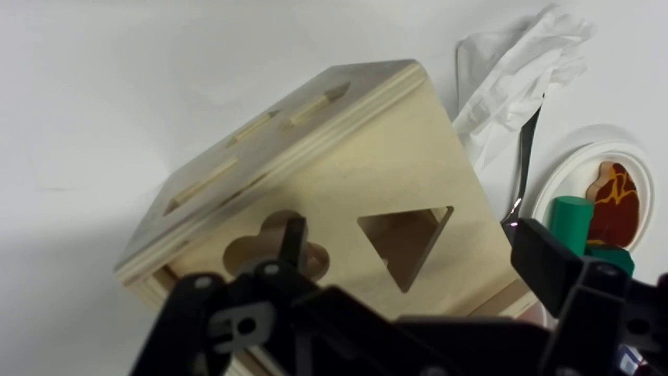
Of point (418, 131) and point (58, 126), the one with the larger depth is point (58, 126).
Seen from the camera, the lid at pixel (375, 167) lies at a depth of 16.8 cm.
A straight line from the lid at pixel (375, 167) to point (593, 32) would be 24.3 cm long.
